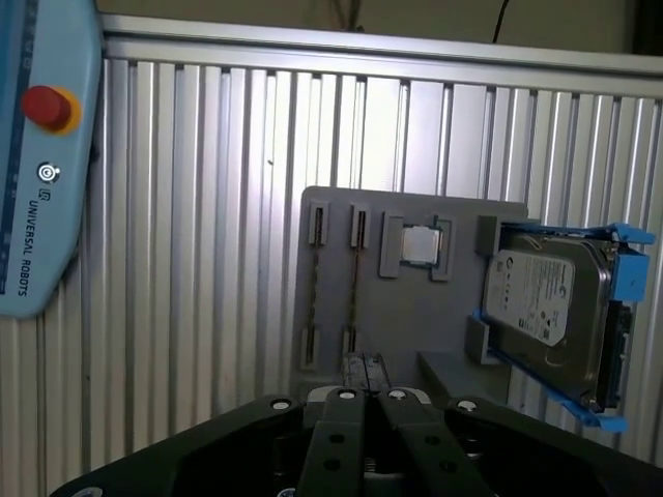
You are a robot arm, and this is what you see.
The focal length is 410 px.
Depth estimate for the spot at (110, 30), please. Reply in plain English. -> From the look of it, the spot at (110, 30) is 0.346 meters from the camera.
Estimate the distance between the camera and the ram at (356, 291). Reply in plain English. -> The distance between the camera and the ram at (356, 291) comes out to 0.370 meters.
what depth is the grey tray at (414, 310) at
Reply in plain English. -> In this image, the depth of the grey tray at (414, 310) is roughly 0.376 meters.
